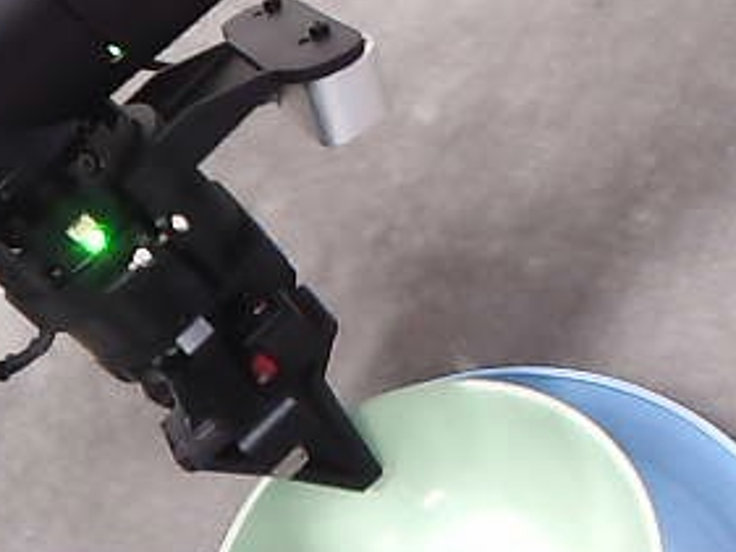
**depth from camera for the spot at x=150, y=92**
31.5 centimeters

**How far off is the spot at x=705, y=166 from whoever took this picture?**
46.9 centimeters

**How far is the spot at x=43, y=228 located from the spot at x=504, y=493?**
17.0 centimeters

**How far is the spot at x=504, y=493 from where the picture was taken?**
37.4 centimeters

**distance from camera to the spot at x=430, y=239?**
49.4 centimeters

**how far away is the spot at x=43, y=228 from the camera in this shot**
29.2 centimeters

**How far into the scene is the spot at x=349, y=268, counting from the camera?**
49.9 centimeters

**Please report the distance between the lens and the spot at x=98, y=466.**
47.6 centimeters

